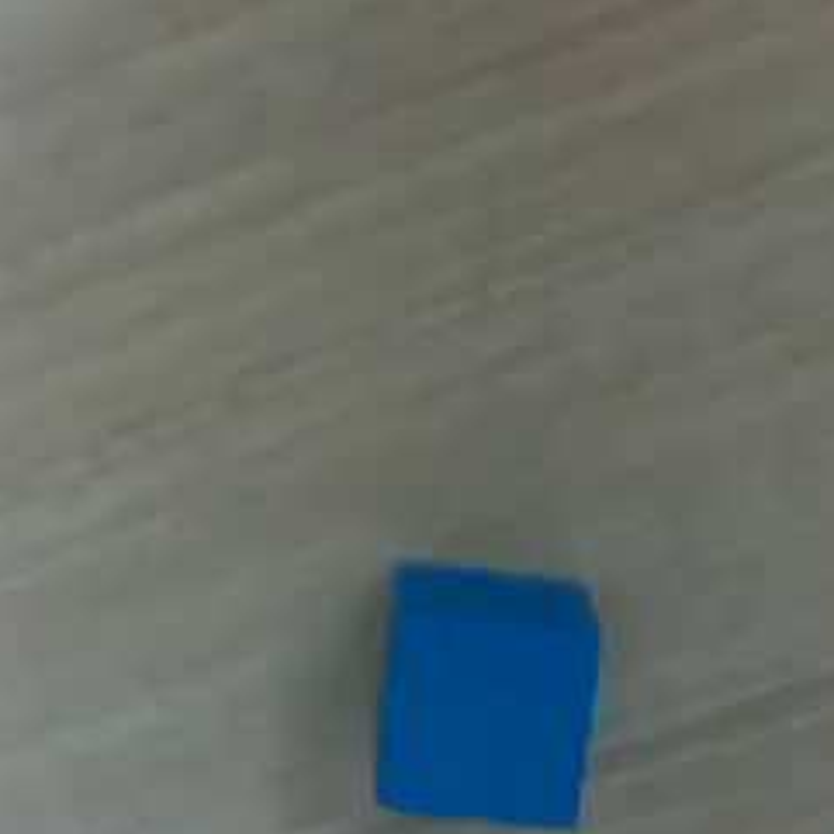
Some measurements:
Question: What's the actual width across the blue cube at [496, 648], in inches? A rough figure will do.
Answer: 1 in

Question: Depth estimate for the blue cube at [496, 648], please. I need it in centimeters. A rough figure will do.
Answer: 26 cm

